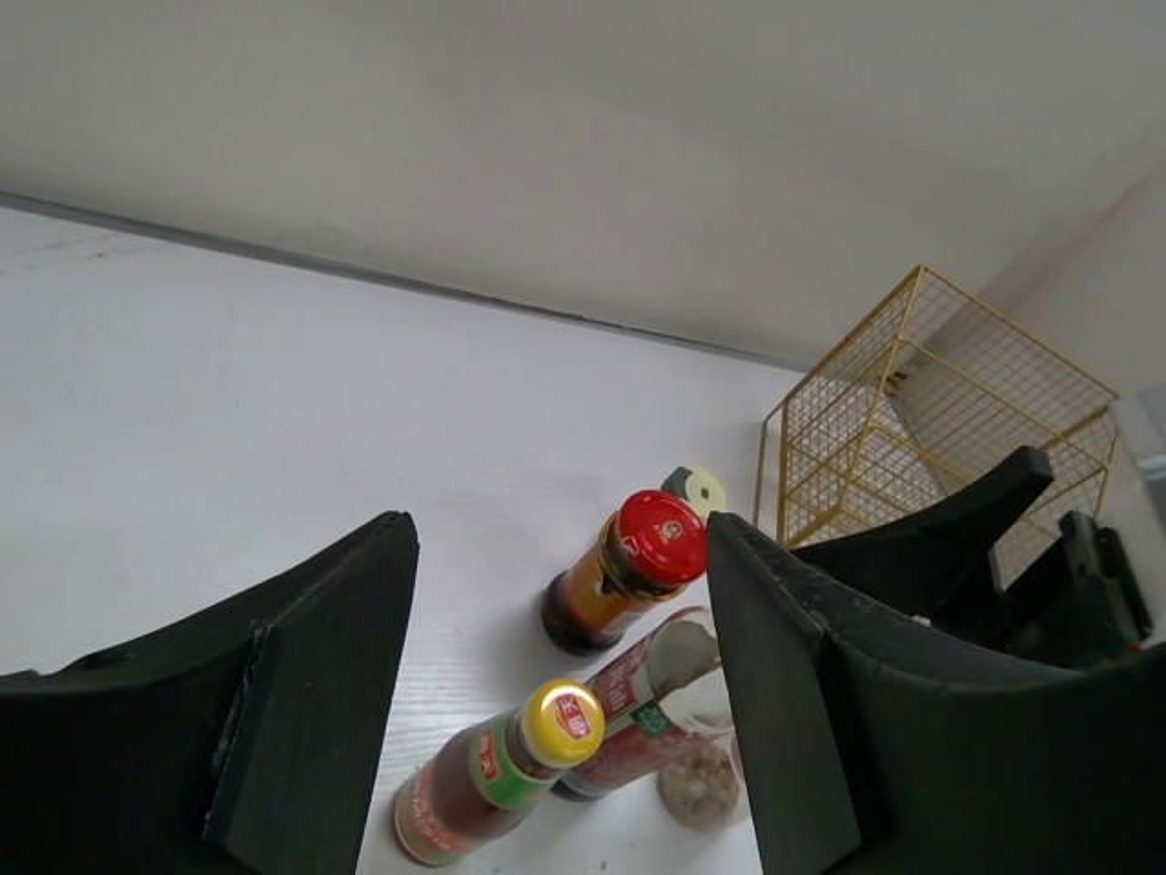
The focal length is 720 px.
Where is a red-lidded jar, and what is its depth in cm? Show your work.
Location: (649, 551)
Endpoints: (592, 545), (653, 606)
Span in the image = √((653 - 592)² + (606 - 545)²) = 86 px
Real span ≈ 5.4 cm
Depth = focal length × real span / span in the image = 720 × 5.4 / 86 = 45.2 cm
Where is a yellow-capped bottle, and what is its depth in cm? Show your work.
Location: (483, 782)
Endpoints: (461, 733), (530, 806)
Span in the image = √((530 - 461)² + (806 - 733)²) = 100 px
Real span ≈ 4.6 cm
Depth = focal length × real span / span in the image = 720 × 4.6 / 100 = 33.1 cm
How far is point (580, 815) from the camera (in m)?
0.452
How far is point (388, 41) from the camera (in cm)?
50.9
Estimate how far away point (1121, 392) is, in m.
0.809
